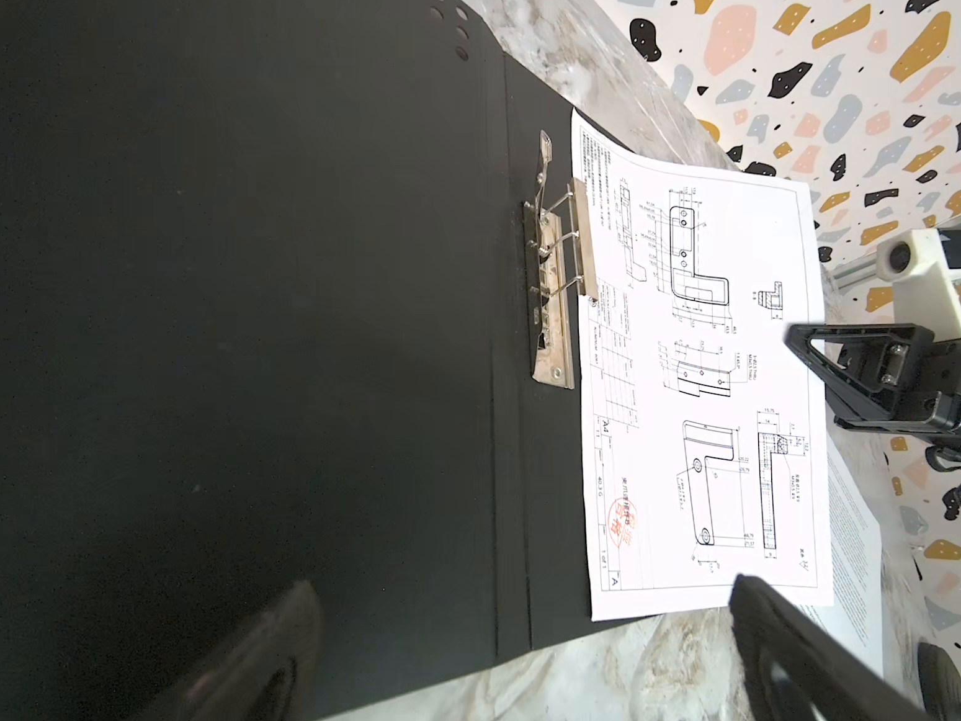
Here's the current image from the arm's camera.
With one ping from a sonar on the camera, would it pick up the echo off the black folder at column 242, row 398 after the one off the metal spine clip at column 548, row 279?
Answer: No
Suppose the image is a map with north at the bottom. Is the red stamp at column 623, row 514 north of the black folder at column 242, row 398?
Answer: Yes
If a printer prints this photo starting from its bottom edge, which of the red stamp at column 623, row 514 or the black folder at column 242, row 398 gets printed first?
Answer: The red stamp
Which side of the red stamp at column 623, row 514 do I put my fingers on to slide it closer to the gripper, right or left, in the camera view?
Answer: Right
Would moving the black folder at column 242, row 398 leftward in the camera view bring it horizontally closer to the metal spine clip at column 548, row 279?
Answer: No
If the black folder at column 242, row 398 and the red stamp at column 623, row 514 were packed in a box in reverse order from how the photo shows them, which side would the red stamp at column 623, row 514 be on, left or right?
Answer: Left
